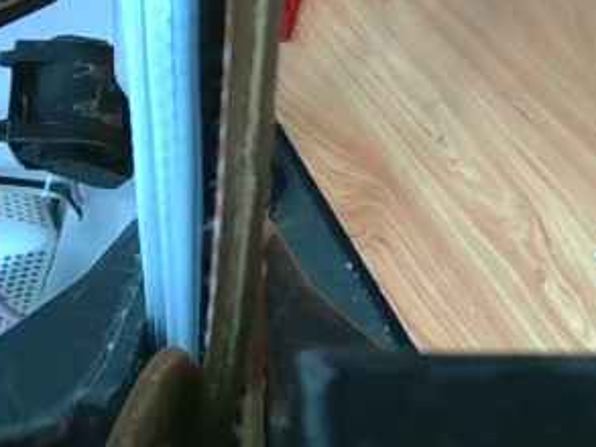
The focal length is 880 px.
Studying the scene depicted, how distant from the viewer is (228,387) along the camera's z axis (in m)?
0.09

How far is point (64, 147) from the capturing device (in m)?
0.51

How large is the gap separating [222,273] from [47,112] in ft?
1.49

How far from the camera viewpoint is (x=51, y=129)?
0.51 m

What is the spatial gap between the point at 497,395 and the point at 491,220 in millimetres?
340

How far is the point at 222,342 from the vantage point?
0.09 metres

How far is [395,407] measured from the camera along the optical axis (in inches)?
1.40

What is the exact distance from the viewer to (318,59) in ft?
1.67

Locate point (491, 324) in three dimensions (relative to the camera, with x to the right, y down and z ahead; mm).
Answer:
(77, 39, 363)

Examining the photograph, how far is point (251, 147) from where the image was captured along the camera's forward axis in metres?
0.08

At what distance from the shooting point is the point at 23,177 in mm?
954

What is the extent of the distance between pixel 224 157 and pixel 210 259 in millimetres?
11

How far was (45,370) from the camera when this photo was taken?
0.08m

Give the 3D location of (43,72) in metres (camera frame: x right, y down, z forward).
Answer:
(-0.155, -0.092, 0.516)

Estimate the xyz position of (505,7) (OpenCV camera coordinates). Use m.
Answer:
(0.088, -0.092, 0.369)

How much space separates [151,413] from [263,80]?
3.1 centimetres

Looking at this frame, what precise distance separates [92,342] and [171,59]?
3.0cm
